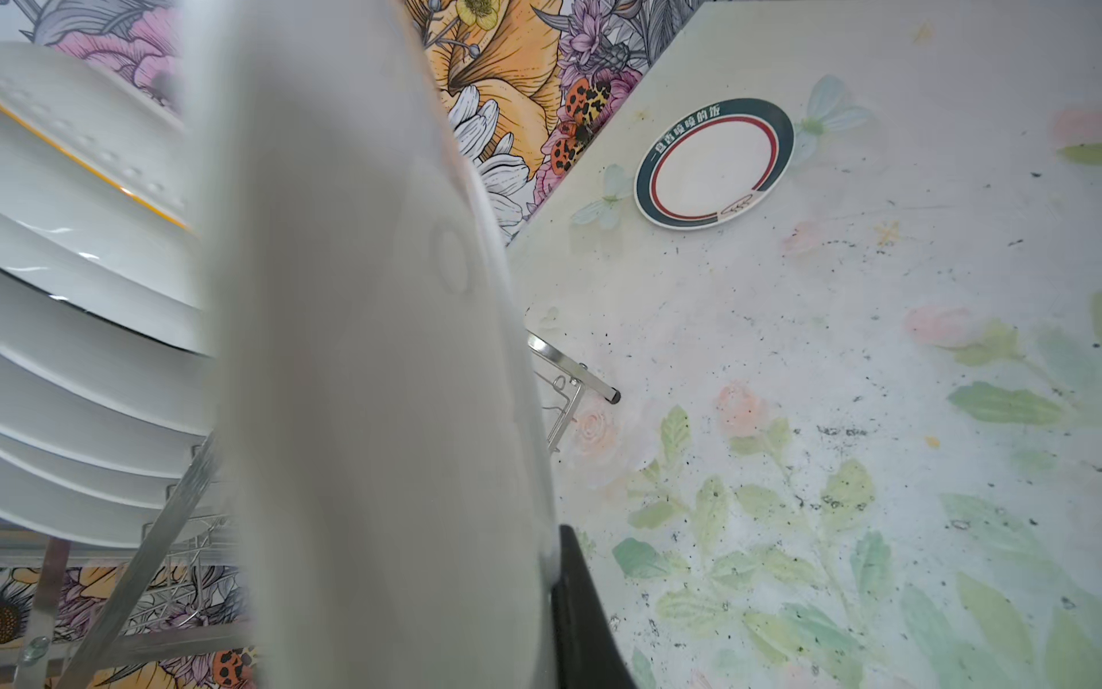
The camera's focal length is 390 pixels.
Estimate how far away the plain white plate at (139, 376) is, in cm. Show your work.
Actual span ≈ 3.3 cm
Edges: (85, 398), (115, 326)
Span in pixels = √((115 − 85)² + (398 − 326)²) = 78 px
Depth = focal length × actual span ÷ span in pixels = 390 × 3.3 ÷ 78 = 16.5 cm
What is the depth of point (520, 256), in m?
0.63
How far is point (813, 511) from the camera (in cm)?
30.8
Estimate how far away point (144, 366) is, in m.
0.18
